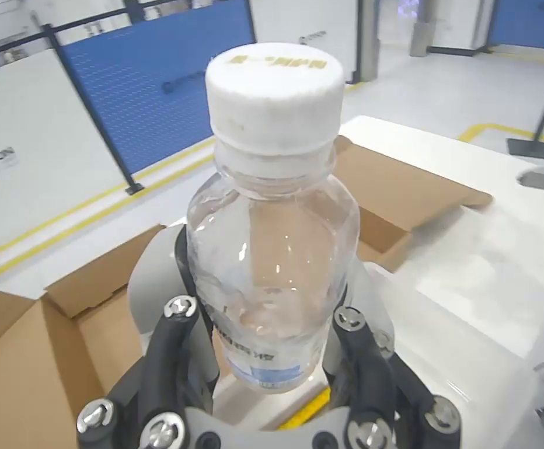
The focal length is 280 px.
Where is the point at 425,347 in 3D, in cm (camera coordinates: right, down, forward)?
(20.0, 15.8, 34.7)

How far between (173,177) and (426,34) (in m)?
3.82

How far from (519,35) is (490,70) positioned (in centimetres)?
75.9

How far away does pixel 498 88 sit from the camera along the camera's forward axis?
2834 mm

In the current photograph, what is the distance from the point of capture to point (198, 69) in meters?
2.36

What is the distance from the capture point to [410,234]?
40.7 centimetres

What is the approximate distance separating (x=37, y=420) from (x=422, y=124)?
9.581 feet

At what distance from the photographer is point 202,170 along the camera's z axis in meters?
2.43

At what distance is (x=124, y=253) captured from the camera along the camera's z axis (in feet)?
1.52

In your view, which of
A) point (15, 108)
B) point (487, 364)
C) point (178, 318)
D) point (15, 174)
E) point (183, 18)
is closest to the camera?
point (178, 318)

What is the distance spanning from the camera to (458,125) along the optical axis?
2.38 meters

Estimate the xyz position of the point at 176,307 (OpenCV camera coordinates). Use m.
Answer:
(-0.032, 0.028, 0.092)

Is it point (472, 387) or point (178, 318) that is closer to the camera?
point (178, 318)

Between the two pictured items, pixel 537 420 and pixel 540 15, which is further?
pixel 540 15

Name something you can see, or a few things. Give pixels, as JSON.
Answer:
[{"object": "clear bottle", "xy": [272, 256]}]

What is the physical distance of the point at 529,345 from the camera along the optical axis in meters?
0.33

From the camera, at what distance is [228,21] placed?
92.12 inches

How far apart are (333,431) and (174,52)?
8.639 feet
